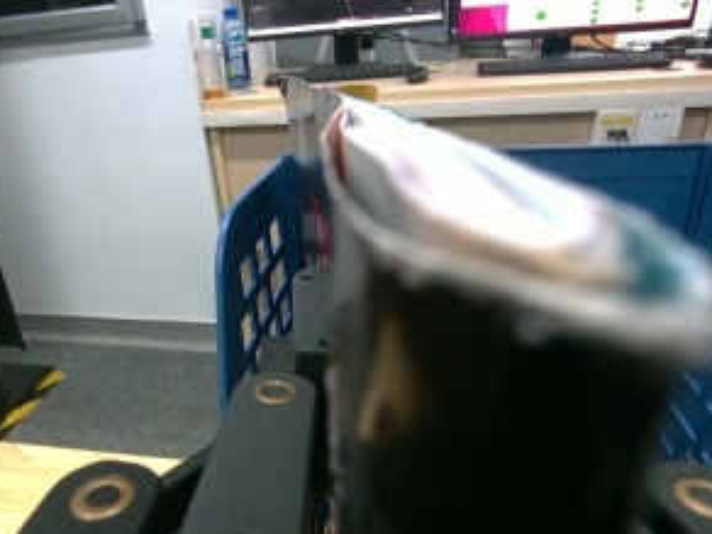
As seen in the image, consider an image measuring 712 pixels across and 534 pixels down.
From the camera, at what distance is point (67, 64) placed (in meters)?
1.28

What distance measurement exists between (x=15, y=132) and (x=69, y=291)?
50.8 cm

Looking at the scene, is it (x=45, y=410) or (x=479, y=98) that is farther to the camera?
(x=45, y=410)

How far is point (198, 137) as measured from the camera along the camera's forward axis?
1.35 metres

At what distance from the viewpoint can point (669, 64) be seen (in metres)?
1.30

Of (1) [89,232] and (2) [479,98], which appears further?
(1) [89,232]

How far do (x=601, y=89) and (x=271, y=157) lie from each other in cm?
77.3

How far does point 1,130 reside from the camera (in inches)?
54.23

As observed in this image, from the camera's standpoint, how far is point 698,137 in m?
1.23

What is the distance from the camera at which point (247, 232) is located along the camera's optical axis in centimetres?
18.0

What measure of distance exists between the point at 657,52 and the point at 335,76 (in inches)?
32.58

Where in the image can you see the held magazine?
(505, 347)

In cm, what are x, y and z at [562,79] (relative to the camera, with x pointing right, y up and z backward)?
(47.6, 43.8, -129.0)

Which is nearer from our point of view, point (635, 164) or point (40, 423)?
point (635, 164)

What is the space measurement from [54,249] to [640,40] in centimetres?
179.0

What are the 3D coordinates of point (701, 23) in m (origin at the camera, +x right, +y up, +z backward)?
(0.874, 0.621, -1.445)

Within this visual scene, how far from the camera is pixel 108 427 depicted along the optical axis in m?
1.30

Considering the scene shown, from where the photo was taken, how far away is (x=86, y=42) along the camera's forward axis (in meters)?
1.26
